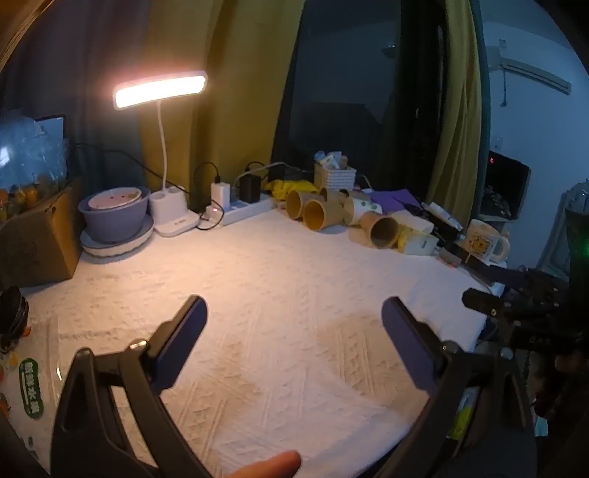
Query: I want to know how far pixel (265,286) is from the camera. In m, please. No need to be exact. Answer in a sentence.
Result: Relative to the camera, pixel (265,286) sits at a depth of 0.33m.
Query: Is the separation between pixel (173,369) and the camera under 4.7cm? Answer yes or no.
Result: No.
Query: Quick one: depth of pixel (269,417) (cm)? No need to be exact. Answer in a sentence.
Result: In this image, the depth of pixel (269,417) is roughly 16cm.
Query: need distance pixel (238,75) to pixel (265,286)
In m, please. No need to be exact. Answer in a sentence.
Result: The direct distance between pixel (238,75) and pixel (265,286) works out to 0.45m.
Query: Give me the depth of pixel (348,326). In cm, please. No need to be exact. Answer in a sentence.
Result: Pixel (348,326) is at a depth of 27cm.
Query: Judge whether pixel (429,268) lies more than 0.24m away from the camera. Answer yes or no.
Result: Yes.
